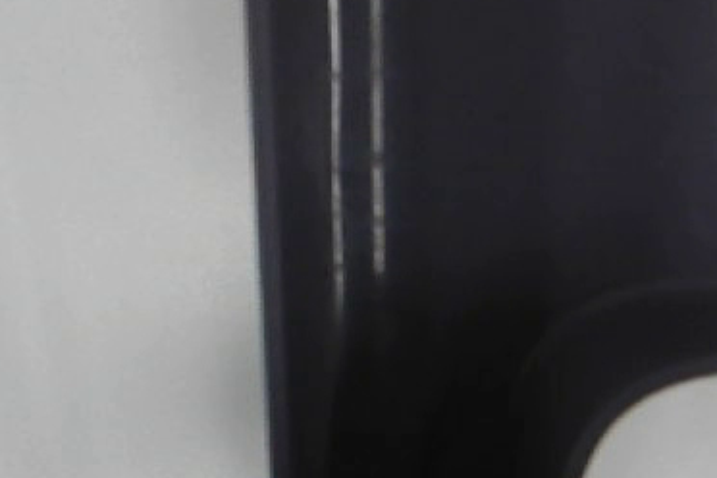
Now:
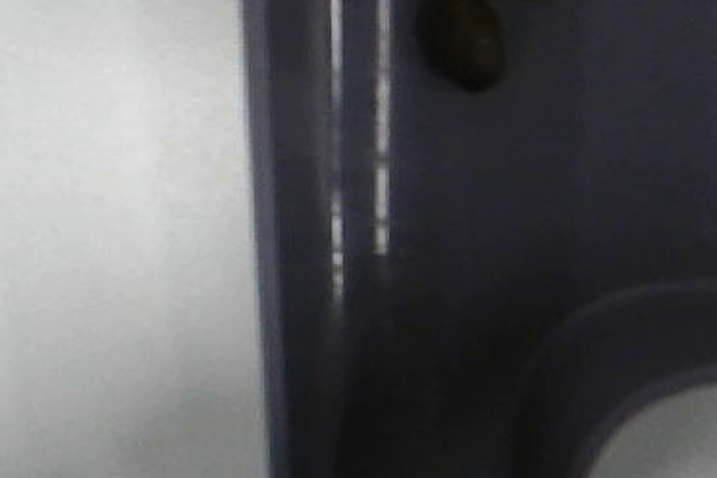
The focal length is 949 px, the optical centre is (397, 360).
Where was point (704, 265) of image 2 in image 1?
moved
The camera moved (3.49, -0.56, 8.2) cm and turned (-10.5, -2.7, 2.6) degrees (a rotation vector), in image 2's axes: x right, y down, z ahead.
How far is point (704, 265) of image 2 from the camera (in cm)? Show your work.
In image 1: it moved, so can't triangulate
Depth by eye: about 11.1 cm
